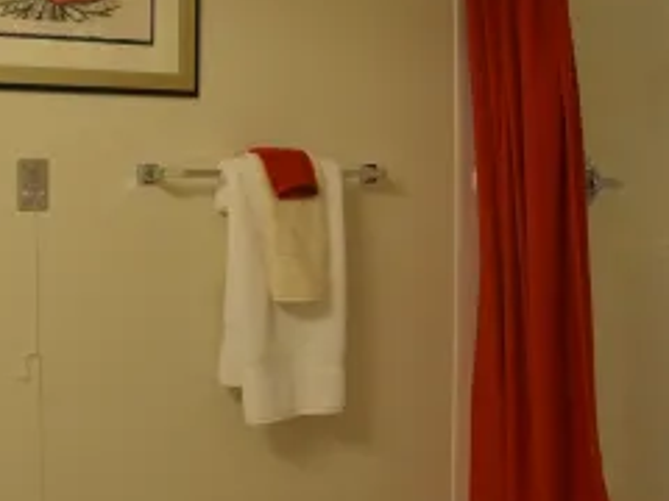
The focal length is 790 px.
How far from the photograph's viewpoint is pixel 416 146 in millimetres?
2110

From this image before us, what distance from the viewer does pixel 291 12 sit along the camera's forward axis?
1.88 meters

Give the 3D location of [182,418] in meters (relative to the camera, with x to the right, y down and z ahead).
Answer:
(-0.37, 0.39, 1.81)

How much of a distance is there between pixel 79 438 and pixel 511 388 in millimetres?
1005

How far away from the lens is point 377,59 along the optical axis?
79.8 inches

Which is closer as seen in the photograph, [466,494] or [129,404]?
[129,404]

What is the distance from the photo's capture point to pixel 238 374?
1.77 m

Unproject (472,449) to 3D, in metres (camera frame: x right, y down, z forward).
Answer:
(0.30, 0.50, 2.16)

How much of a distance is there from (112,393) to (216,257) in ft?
1.28

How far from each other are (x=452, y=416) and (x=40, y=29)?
4.70ft

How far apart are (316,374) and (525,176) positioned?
25.8 inches

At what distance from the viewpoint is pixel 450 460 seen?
2226mm

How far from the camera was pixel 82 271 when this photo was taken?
1657 millimetres

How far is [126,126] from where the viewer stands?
1.68 meters

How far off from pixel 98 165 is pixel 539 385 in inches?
43.3

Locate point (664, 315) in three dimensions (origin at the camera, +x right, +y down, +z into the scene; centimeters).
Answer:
(86, 17, 250)

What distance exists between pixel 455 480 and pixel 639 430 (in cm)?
57

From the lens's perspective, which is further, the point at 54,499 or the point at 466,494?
the point at 466,494

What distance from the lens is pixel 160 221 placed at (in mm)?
1743

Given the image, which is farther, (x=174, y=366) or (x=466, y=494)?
(x=466, y=494)

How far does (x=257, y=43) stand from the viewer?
72.3 inches
